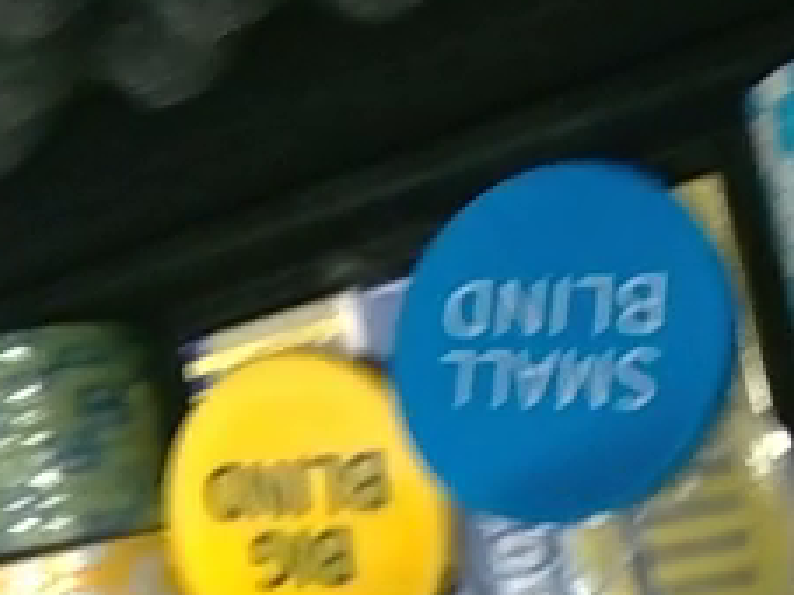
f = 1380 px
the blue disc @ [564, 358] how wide Approximately 0.049 m.
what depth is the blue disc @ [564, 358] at Close to 0.184 m.
